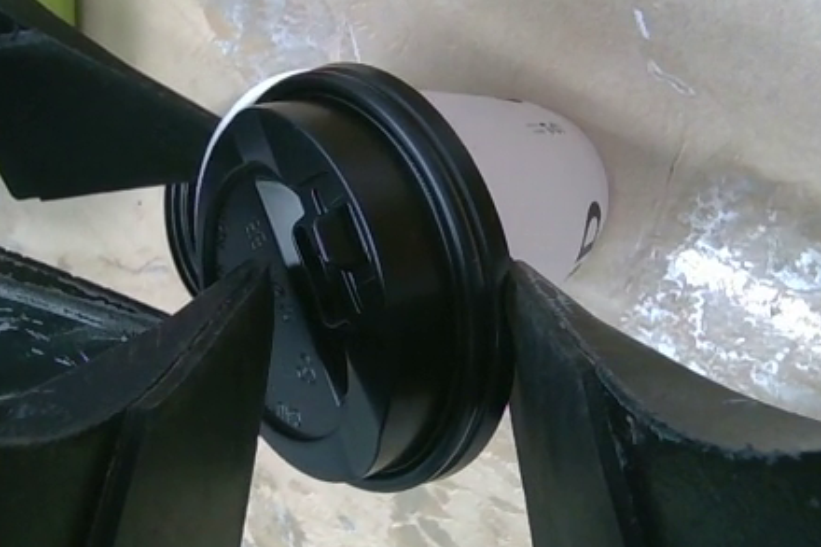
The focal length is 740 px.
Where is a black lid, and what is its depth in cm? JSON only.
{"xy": [340, 183], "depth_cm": 13.8}
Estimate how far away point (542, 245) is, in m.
0.194
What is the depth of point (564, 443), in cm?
9.3
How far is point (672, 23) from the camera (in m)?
0.222
